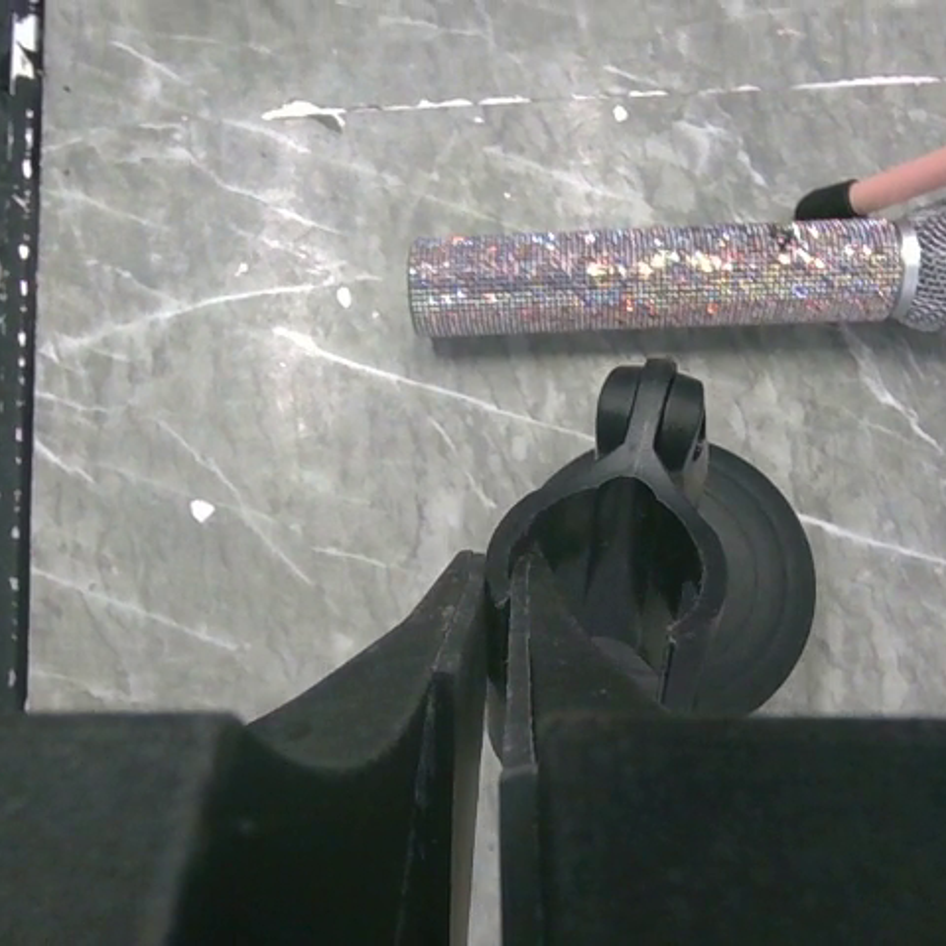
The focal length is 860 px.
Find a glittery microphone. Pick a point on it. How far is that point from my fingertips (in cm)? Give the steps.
Where the fingertips would meet: pixel (498, 576), depth: about 14.9 cm
Glittery microphone: pixel (919, 270), depth: about 31.6 cm
Forward = object depth - fingertip depth = 31.6 - 14.9 = 16.7 cm
Right of the fingertips: about 14.9 cm
Down from the fingertips: about -9.2 cm
Distance = sqrt(forward^2 + right^2 + down^2) = sqrt(16.7^2 + 14.9^2 + (-9.2)^2) = 24.2 cm
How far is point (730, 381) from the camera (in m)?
0.354
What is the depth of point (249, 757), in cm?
3.7
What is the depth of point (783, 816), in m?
0.031
